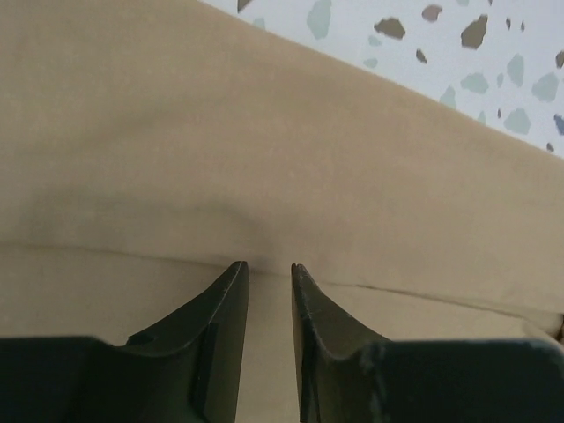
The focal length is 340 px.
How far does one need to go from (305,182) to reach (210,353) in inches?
4.55

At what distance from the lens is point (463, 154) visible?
0.206 m

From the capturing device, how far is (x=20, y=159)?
13.9 centimetres

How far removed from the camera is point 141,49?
0.149m

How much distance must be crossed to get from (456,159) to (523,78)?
74mm

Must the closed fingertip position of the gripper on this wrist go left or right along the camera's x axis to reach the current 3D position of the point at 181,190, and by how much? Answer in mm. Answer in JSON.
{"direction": "left", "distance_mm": 41}

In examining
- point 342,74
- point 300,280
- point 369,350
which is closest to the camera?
point 369,350

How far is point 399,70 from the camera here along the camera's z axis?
0.189m

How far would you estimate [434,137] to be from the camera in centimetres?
19.9

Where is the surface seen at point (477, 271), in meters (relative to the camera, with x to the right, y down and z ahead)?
(0.120, 0.036, 0.216)

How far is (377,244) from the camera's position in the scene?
19.3 cm

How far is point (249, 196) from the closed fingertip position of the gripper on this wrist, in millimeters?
40

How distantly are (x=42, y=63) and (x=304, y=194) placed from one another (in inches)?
4.98

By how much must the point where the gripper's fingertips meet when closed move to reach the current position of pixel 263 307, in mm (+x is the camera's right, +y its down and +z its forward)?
(-4, 23, 28)

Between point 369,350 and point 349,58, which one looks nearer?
point 369,350

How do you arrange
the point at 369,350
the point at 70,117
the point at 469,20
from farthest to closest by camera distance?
the point at 469,20 → the point at 70,117 → the point at 369,350

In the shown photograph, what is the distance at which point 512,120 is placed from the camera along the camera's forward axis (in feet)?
0.712

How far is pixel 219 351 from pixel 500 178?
0.684 ft

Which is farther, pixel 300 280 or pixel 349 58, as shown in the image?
pixel 349 58

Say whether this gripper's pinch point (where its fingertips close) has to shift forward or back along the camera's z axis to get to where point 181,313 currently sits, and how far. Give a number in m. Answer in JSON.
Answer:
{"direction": "back", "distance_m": 0.058}

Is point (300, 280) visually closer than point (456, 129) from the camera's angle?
Yes

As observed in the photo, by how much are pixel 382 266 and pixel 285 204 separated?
68mm

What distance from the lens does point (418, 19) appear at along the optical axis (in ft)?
0.623

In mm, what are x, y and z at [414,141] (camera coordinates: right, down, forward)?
(72, -42, 195)

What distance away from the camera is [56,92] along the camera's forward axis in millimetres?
141

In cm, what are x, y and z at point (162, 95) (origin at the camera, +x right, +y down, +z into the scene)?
(-5.6, -5.3, 15.3)

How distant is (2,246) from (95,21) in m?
0.101
